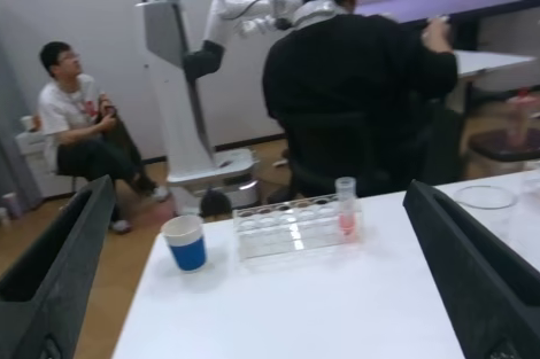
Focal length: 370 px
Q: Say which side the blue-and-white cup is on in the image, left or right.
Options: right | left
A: left
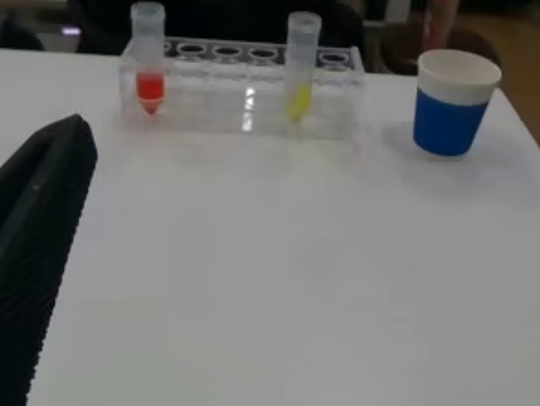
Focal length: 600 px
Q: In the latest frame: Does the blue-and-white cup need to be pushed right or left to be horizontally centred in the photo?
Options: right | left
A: left
